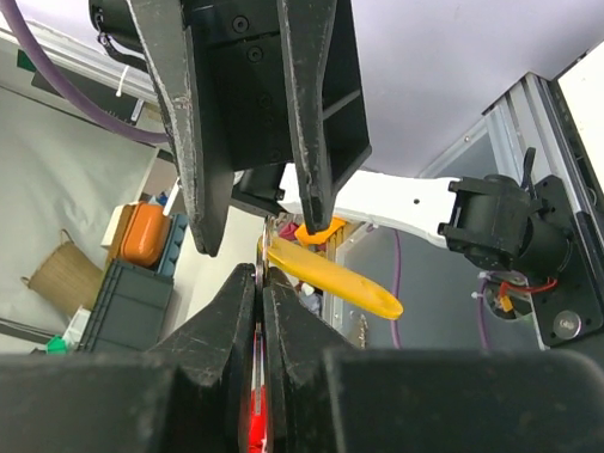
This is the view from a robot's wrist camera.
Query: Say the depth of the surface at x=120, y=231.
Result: About 260.7 cm.
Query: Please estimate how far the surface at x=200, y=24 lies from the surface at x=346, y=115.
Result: Approximately 6.4 cm.
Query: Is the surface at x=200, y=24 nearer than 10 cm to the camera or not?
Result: No.
